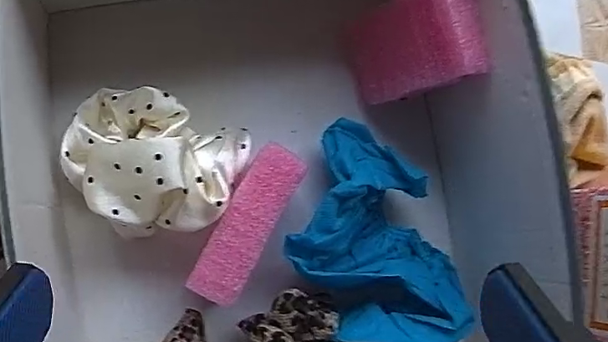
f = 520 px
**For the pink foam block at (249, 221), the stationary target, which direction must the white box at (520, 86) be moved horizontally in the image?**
left

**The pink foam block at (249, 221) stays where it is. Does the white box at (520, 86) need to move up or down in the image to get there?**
down

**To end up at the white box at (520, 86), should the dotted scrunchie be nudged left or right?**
right

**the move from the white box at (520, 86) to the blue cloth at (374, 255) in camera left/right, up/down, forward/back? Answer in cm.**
left 5.5, then down 7.9, then forward 4.1

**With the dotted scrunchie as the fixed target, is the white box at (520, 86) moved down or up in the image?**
down

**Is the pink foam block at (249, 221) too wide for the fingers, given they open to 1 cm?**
yes

